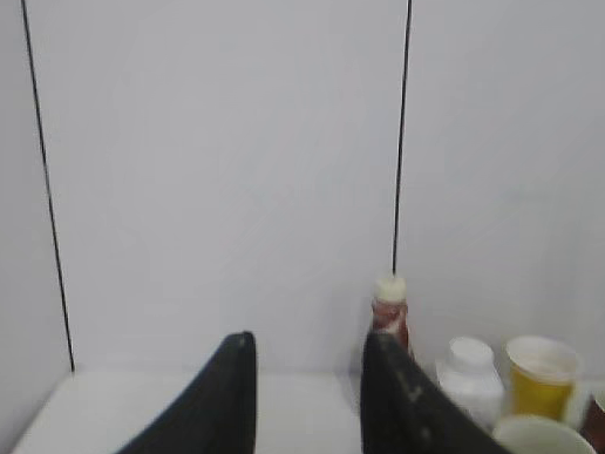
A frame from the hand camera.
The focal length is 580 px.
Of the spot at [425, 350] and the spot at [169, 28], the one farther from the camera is the spot at [425, 350].
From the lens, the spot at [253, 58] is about 590 millimeters away.
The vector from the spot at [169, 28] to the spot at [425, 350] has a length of 469 millimeters.
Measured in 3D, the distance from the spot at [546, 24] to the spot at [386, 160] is 203 millimeters.
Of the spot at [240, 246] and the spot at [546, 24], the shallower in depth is the spot at [546, 24].
